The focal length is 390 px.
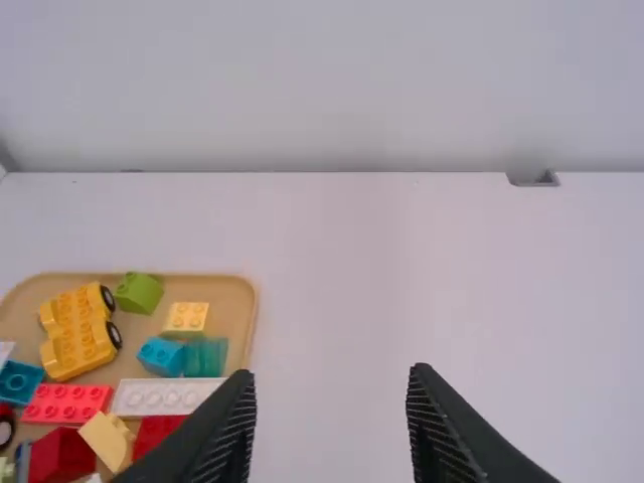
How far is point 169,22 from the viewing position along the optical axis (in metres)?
0.44

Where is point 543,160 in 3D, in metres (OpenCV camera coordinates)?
(0.310, -0.124, 0.568)

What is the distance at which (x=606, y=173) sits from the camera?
21.29 inches

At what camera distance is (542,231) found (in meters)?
0.47

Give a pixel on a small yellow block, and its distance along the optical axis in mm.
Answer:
[185,319], 372 mm

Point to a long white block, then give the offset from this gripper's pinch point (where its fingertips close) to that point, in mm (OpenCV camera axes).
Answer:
(167, 398), offset (-137, 94, 232)

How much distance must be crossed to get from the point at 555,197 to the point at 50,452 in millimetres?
589

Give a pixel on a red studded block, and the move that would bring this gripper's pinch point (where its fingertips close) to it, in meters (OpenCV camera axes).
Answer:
(66, 405), offset (-0.221, 0.099, 0.231)

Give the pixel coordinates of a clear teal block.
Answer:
(206, 358)

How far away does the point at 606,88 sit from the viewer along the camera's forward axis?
1.592ft

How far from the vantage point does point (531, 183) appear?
53.8 cm

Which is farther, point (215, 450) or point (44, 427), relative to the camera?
point (44, 427)

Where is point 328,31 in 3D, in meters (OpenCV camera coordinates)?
(-0.003, -0.243, 0.444)

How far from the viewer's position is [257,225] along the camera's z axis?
1.590 ft

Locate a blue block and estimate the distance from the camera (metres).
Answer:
(160, 356), 0.338 metres

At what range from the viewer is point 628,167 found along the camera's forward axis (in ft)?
1.88

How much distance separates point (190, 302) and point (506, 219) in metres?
0.38

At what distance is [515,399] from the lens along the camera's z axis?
33.8cm

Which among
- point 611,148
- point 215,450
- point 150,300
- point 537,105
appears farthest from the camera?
point 611,148

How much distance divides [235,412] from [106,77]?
54.3cm

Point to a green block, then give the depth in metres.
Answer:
(138,292), 0.393 metres

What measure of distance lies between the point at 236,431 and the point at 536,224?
1.596 feet

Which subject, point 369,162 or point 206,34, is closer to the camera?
point 206,34
